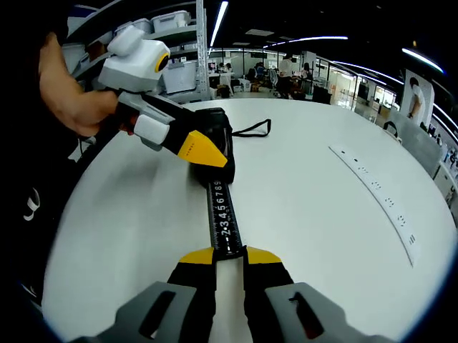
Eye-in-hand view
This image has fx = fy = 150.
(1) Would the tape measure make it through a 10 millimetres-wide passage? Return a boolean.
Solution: false
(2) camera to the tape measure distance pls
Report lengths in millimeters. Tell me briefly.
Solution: 123 millimetres from the camera.
